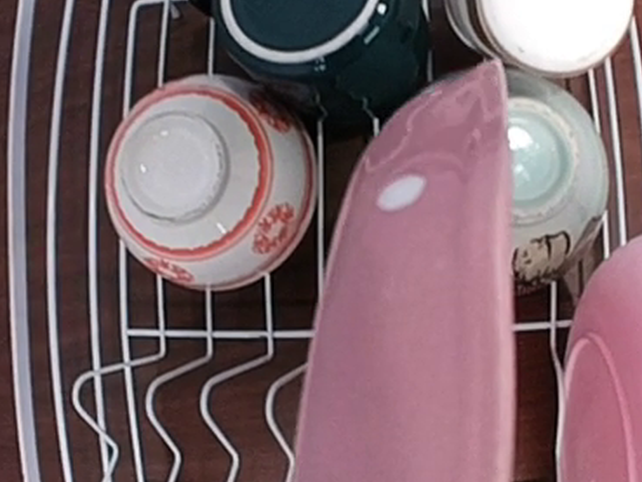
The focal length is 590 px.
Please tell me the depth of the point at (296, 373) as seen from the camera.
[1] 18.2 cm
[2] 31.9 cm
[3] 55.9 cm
2
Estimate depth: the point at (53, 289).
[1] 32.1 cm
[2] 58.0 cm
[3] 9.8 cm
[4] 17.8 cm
1
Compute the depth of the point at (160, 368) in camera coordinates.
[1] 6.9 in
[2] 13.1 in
2
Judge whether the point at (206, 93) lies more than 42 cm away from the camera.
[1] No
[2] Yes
1
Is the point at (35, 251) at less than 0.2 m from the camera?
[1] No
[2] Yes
1
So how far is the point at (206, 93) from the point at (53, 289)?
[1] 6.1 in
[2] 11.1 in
1
